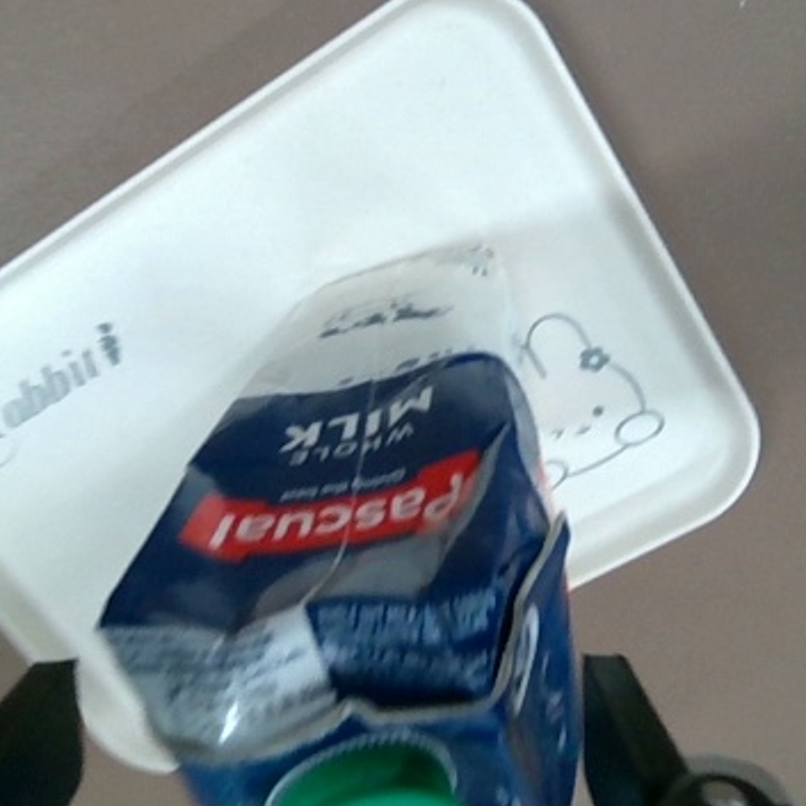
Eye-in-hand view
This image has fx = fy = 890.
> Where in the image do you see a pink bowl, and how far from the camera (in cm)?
Not in frame.
